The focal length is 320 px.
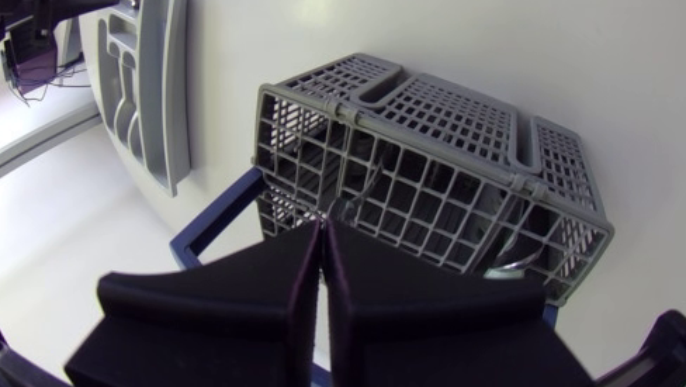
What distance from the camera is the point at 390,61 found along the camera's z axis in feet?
0.824

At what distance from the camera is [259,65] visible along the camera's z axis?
32.4 centimetres

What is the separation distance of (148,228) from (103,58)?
0.501 m

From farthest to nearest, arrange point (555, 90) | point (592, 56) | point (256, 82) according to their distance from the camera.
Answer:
point (256, 82)
point (555, 90)
point (592, 56)

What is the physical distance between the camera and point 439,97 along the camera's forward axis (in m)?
0.201

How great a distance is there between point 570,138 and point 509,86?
0.063 meters

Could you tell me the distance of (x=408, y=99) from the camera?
19.4 cm

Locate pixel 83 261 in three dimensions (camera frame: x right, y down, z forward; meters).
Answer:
(-0.690, 0.216, 0.642)

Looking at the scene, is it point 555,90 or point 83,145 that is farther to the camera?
point 83,145

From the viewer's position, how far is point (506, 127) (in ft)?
0.607

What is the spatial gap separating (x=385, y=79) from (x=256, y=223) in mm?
357

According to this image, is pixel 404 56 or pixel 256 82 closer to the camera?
pixel 404 56

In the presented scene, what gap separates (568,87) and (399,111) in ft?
0.471

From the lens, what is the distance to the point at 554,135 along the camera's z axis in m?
0.191

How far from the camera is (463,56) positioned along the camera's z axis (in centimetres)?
22.0

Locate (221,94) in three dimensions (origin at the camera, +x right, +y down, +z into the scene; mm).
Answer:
(-160, -127, 383)

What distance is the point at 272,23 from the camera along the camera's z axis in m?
0.285
